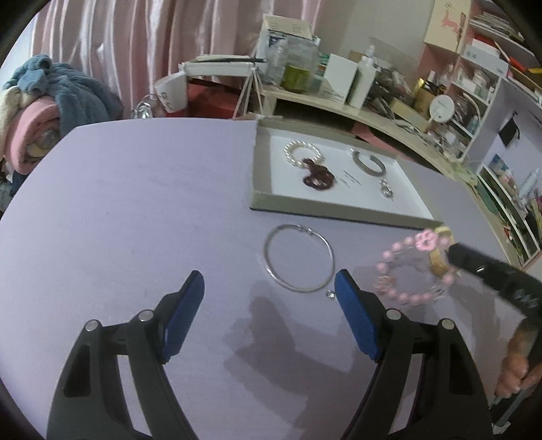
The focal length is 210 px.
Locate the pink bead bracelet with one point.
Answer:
(412, 267)

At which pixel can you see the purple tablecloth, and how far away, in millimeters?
(142,210), 193 millimeters

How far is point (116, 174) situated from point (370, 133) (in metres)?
0.794

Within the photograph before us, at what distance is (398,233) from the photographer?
0.242m

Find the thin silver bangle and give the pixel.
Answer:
(299, 258)

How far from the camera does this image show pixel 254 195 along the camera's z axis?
20.3 centimetres

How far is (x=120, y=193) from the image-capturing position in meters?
0.201

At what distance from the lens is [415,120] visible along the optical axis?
751 mm

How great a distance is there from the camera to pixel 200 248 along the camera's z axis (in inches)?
7.06

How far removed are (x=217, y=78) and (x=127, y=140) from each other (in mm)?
709

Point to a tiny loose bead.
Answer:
(330, 294)

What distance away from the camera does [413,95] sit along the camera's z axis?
80.3 centimetres

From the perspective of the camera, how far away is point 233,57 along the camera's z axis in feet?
2.196

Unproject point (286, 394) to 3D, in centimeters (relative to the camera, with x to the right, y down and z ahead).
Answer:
(1.2, 12.6, 11.2)

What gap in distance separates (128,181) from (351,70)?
2.567 feet

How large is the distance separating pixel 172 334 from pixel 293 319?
109 mm

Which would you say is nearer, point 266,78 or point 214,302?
point 214,302

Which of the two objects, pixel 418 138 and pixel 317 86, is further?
pixel 418 138

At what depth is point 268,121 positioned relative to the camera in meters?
0.323

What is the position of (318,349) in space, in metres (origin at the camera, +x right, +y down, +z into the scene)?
(0.039, 0.101, 0.140)
